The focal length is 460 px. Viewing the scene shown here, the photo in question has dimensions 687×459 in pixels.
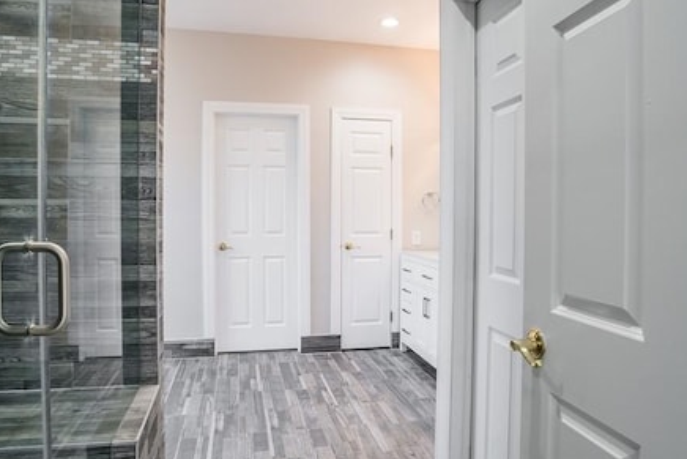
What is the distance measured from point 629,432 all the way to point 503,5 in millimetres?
1354

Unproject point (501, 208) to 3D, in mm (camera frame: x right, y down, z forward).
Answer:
(541, -72, 1591)

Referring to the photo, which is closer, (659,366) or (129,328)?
(659,366)

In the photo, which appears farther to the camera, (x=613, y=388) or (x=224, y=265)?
(x=224, y=265)

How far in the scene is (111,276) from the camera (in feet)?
5.60

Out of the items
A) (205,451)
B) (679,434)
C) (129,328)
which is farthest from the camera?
(205,451)

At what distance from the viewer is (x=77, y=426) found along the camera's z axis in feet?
4.74

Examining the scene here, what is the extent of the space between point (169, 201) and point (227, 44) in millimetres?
1388

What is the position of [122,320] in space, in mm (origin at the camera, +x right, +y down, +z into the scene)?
(-866, 355, 1745)

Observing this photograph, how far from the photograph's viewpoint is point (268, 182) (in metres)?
3.93

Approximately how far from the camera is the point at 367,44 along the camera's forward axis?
4.01 meters

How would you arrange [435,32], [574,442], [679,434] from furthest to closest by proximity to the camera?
[435,32]
[574,442]
[679,434]

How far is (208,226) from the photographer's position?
3750 mm

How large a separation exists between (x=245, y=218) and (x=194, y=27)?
1611mm

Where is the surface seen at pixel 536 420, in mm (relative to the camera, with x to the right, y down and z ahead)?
(418, 413, 1018)

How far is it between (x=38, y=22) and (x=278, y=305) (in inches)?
114

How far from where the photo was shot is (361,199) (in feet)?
13.3

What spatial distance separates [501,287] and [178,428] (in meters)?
2.00

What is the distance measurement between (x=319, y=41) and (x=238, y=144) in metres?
1.13

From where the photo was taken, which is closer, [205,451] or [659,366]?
[659,366]

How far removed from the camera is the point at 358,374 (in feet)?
11.4

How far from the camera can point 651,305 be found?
730 millimetres

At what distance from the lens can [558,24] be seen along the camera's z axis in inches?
36.8
